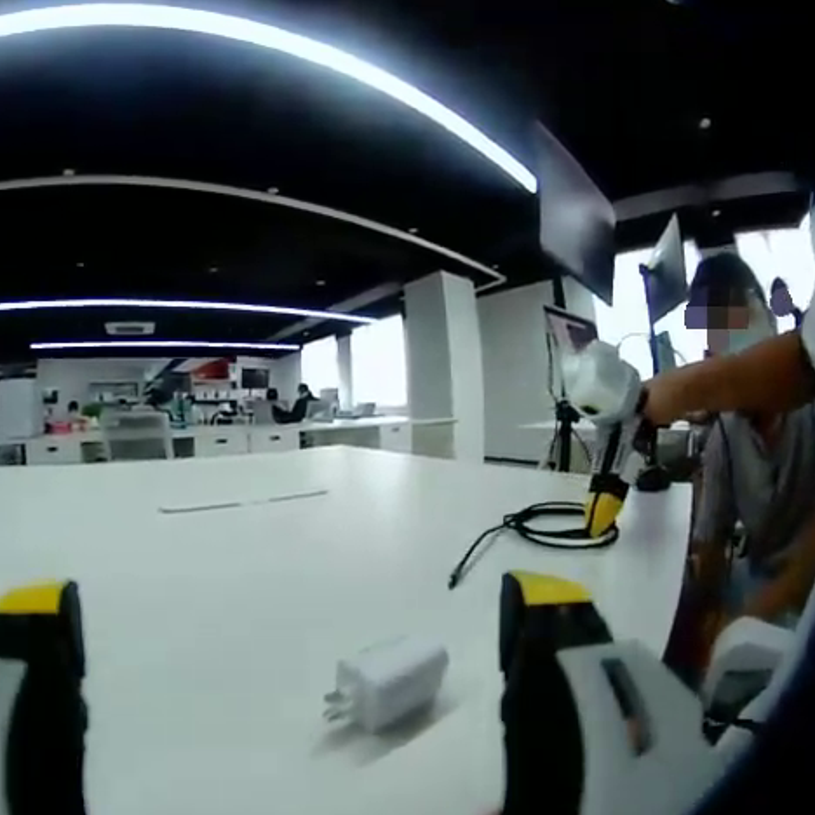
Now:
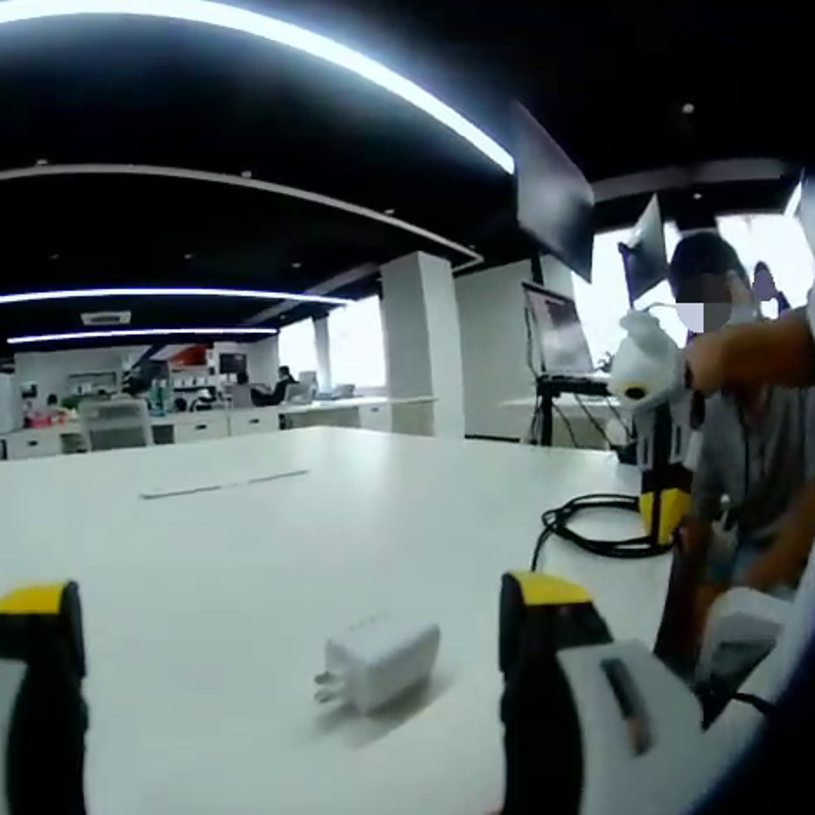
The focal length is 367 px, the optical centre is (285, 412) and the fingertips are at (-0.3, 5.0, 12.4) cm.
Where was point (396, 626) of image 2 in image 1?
[405, 649]
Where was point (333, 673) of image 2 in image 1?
[343, 692]
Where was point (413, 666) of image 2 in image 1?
[420, 688]
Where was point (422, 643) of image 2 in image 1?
[429, 666]
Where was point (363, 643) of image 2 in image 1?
[372, 665]
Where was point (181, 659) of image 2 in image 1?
[193, 674]
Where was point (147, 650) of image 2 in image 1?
[158, 663]
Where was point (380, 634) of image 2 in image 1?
[389, 657]
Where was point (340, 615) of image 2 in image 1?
[350, 638]
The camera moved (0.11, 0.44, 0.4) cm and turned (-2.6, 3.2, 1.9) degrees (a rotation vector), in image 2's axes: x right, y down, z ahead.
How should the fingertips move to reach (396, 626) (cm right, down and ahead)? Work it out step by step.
Same point in image 1: (405, 649)
Lens distortion: too large to triangulate
Estimated depth ≈ 14.1 cm
Right of the camera ≈ 5.1 cm
Down from the camera ≈ 9.7 cm
Offset = (right, down, depth) − fingertips = (5.1, 9.7, 14.1) − (-0.3, 5.0, 12.4) = (5.4, 4.7, 1.7) cm
Between the fingers? no
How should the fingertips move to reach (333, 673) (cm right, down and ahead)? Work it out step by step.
Same point in image 1: (343, 692)
Lens distortion: too large to triangulate
Estimated depth ≈ 13.5 cm
Right of the camera ≈ 2.2 cm
Down from the camera ≈ 11.8 cm
Offset = (right, down, depth) − fingertips = (2.2, 11.8, 13.5) − (-0.3, 5.0, 12.4) = (2.5, 6.8, 1.1) cm
Between the fingers? no
